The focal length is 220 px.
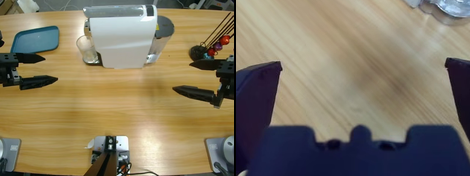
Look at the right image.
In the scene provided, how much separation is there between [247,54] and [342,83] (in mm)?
140

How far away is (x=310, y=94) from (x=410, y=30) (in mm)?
159

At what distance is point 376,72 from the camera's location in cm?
28.8

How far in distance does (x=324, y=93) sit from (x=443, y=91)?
0.152 m

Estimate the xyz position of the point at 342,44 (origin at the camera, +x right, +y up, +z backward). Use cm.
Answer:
(-1.4, 6.0, -29.9)

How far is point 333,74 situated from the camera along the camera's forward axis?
0.962ft

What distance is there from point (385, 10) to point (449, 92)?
139mm

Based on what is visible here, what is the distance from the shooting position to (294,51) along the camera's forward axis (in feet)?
0.997

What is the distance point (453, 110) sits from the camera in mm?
271

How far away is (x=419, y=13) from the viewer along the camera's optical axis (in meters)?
0.297

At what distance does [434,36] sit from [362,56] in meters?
0.100

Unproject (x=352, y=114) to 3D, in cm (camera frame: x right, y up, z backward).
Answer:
(0.0, -3.3, -28.2)

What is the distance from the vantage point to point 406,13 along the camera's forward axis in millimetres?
298

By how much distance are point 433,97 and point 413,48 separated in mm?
68

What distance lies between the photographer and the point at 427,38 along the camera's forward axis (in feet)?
0.950

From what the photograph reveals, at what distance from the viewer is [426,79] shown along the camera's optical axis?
0.921 feet

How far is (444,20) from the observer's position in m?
0.284

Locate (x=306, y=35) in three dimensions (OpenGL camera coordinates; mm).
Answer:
(-65, 73, -306)
